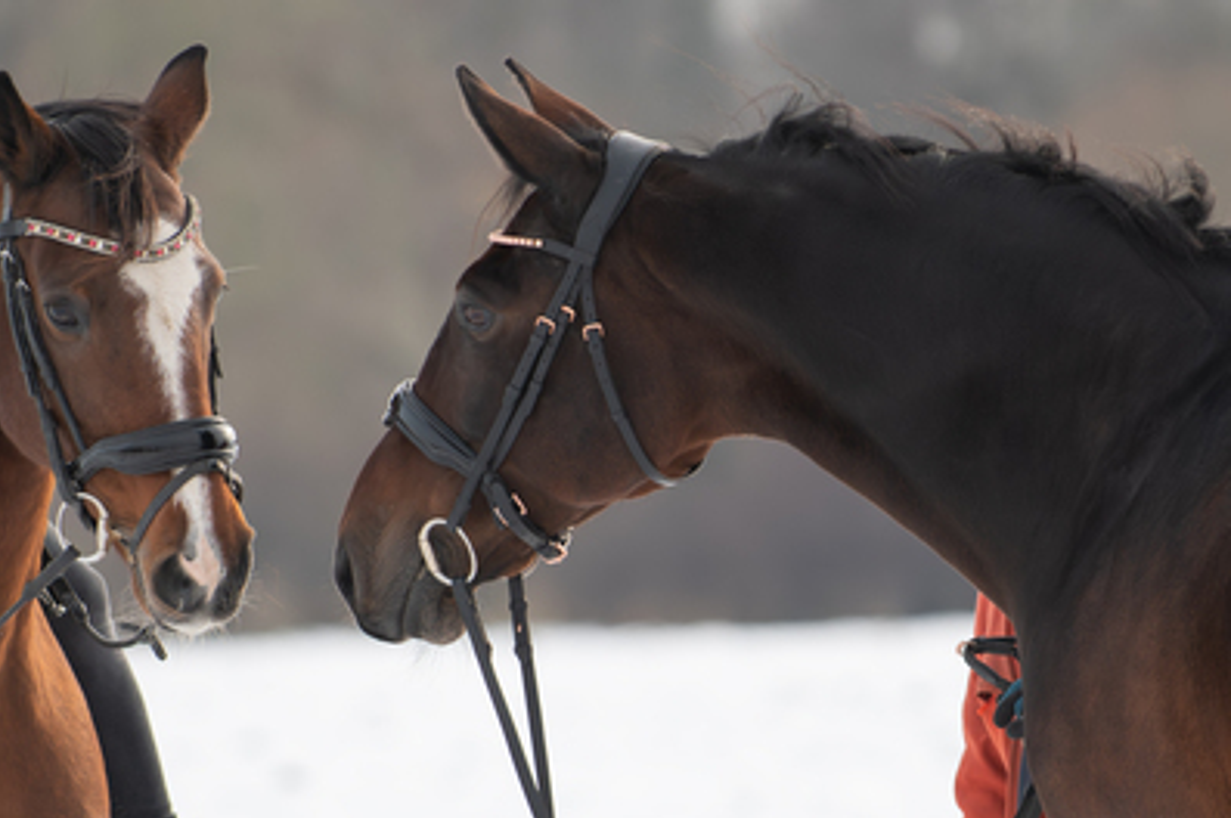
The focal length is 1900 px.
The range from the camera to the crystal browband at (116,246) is 7 ft.
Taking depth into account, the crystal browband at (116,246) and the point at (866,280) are 3 ft apart.
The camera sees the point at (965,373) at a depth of 7 ft.
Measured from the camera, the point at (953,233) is 7 ft away.
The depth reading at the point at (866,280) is 7 ft.
